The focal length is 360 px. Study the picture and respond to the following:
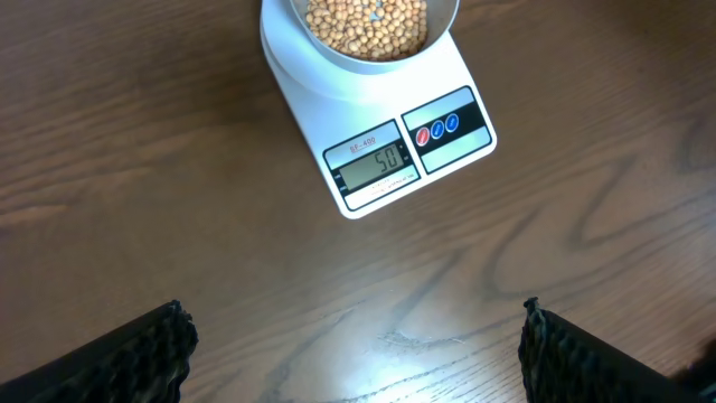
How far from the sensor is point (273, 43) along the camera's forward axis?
0.887ft

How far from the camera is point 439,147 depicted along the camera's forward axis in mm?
310

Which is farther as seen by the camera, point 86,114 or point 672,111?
point 672,111

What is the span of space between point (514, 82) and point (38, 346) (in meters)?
0.46

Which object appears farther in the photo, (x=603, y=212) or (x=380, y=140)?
(x=603, y=212)

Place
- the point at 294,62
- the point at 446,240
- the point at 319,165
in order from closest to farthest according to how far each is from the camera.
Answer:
the point at 294,62 → the point at 319,165 → the point at 446,240

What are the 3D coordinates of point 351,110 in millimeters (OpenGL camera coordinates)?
(-8, 74, -297)

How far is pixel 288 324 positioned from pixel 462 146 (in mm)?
211

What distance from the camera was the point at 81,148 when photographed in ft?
0.97

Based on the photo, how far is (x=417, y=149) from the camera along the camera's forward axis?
1.009ft

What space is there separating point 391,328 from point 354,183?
0.423 ft

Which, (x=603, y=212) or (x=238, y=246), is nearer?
(x=238, y=246)

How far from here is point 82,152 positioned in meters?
0.29

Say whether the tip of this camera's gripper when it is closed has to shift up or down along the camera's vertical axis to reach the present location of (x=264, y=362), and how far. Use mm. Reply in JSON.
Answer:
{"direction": "down", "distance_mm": 99}

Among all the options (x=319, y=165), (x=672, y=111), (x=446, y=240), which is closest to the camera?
(x=319, y=165)

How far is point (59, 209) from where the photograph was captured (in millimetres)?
289

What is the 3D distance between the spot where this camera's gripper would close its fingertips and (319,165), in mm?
211

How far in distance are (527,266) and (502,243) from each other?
32 millimetres

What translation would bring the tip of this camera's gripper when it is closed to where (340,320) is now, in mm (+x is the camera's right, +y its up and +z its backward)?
(-17, -68, -213)

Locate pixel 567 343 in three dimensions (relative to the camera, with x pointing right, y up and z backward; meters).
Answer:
(0.047, -0.032, -0.082)

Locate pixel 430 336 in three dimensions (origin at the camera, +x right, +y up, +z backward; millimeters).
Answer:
(59, -118, -316)

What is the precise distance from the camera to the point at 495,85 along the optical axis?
0.34m

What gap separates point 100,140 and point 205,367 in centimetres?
20.5

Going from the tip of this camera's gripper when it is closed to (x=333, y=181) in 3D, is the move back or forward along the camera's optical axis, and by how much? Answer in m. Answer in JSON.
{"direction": "forward", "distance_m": 0.201}

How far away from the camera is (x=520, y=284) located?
0.33m

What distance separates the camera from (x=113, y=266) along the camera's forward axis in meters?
0.29

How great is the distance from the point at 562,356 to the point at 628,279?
332mm
